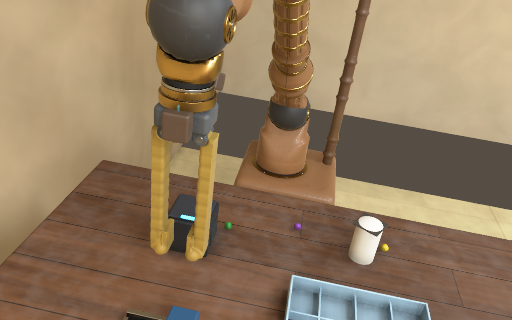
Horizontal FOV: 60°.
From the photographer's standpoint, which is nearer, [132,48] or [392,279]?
[392,279]

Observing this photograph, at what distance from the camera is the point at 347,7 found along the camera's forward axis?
3.605 m

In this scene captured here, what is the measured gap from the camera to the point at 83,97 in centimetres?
164.5

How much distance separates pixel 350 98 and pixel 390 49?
529 millimetres

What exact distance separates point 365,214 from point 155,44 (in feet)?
5.292

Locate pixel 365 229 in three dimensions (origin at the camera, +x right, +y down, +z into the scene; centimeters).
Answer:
(24.6, 15.6, 100.4)

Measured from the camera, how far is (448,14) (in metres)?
3.507

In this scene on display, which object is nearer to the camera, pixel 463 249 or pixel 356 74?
pixel 463 249

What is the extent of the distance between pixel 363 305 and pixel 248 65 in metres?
3.262

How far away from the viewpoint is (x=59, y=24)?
55.30 inches

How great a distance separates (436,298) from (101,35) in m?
1.436

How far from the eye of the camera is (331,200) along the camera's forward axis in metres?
1.548

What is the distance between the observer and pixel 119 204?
44.52 inches

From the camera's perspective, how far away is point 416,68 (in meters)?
3.743

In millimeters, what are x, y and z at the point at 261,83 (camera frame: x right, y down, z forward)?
(50, -689, 4031)

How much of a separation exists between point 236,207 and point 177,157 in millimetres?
1912

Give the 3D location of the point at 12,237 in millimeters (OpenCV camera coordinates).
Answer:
(-747, 238, 1373)

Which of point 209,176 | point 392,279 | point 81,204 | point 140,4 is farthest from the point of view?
point 140,4

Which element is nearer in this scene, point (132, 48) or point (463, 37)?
point (132, 48)

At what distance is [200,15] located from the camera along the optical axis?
451 mm

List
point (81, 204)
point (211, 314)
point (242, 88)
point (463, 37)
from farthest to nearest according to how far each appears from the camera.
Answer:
point (242, 88)
point (463, 37)
point (81, 204)
point (211, 314)

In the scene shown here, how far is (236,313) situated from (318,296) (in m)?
0.173

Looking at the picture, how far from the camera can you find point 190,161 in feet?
9.853
